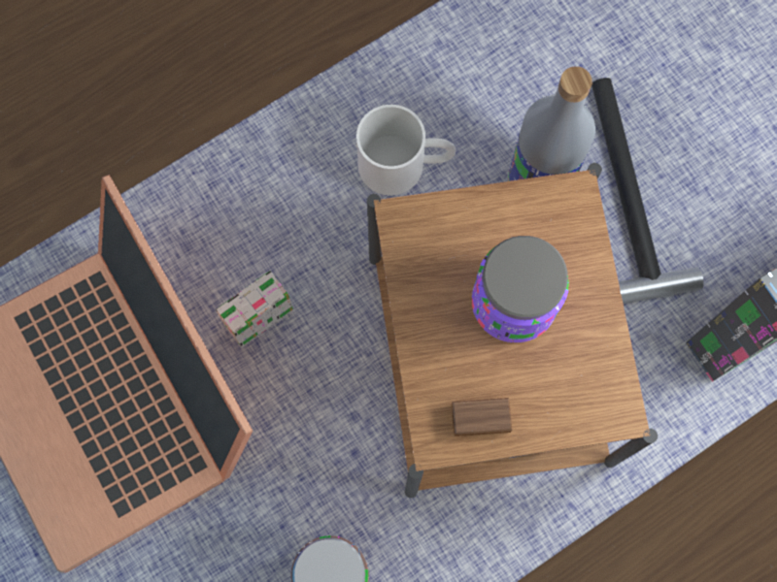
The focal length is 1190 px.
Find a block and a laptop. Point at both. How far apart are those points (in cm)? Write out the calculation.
Block: pixel (481, 417), depth ≈ 112.0 cm
Laptop: pixel (110, 398), depth ≈ 133.8 cm
Difference across the image ≈ 40.1 cm
Depth difference = 133.8 - 112.0 = 21.8 cm
Straight-line distance = √(difference across the image² + depth difference²) = √(40.1² + 21.8²) = 45.6 cm
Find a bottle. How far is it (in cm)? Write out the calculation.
Pixel: (556, 130)
Edge pixels: (523, 118), (593, 138)
Size in pixels = √((593 - 523)² + (138 - 118)²) = 73 px
True size ≈ 7.5 cm
Distance from the camera = focal length × true size / size in pixels = 1190 × 7.5 / 73 = 122.3 cm
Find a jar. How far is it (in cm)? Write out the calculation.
Pixel: (520, 288)
Edge pixels: (478, 275), (563, 303)
Size in pixels = √((563 - 478)² + (303 - 275)²) = 89 px
True size ≈ 8.0 cm
Distance from the camera = focal length × true size / size in pixels = 1190 × 8.0 / 89 = 107.0 cm
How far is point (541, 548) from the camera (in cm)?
131.0
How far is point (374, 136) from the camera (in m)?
1.418
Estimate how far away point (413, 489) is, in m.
1.224
